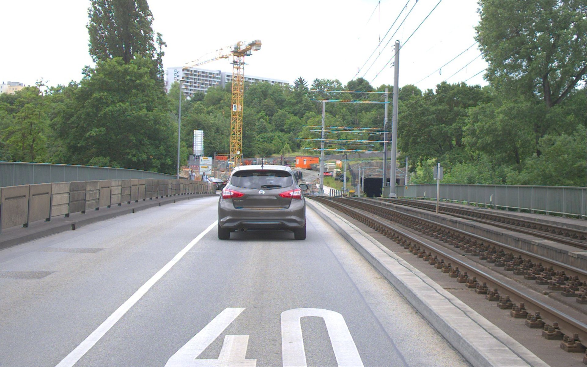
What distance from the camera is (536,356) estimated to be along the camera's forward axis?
25.3ft

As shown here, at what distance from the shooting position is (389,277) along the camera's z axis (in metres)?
14.1

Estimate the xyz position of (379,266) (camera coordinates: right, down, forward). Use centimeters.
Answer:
(131, 129, 1567)

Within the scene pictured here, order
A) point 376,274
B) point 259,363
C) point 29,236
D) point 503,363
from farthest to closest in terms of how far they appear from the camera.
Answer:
point 29,236 → point 376,274 → point 259,363 → point 503,363

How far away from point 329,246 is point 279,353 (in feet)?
36.6

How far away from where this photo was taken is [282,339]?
8.92 m

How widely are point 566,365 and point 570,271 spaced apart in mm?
6940

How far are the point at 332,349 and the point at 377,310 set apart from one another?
7.53 feet

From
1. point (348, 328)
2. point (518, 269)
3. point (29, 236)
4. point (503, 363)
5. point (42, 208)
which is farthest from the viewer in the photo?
point (42, 208)

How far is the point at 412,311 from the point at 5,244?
28.6 ft

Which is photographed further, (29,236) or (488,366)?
(29,236)

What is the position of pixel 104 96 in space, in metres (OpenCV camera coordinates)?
(-13.85, -6.14, 77.65)

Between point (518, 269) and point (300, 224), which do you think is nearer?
point (518, 269)

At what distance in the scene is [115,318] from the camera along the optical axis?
33.0ft

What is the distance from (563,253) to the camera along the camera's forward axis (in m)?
17.9

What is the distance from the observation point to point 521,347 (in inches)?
311

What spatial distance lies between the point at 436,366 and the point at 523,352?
652 millimetres

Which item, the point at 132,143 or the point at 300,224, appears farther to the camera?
the point at 132,143

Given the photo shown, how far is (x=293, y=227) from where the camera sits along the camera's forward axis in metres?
19.9

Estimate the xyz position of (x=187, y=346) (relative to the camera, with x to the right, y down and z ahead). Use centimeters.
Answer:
(-85, 136, 860)

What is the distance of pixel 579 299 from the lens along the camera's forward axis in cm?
1267

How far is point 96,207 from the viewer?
2753 centimetres

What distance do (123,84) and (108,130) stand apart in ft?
14.8
